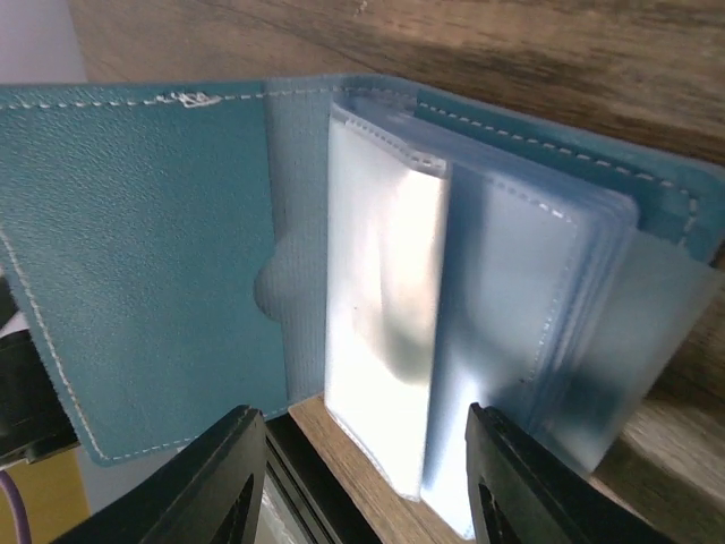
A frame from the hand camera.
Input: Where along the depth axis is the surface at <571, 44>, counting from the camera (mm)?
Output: Estimated at 68 mm.
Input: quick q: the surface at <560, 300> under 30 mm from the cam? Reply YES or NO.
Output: NO
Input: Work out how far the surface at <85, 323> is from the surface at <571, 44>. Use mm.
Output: Best guess: 114 mm.
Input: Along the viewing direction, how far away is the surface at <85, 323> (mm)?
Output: Approximately 103 mm.
